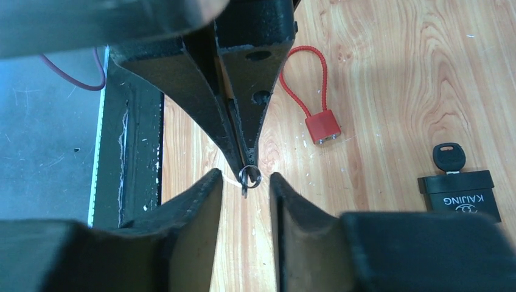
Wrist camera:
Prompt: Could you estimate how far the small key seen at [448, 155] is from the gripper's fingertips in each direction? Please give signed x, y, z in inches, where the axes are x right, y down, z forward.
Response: 7.8, -0.3, 4.2

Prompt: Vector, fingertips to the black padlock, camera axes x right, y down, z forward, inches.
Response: 7.6, 1.0, 3.6

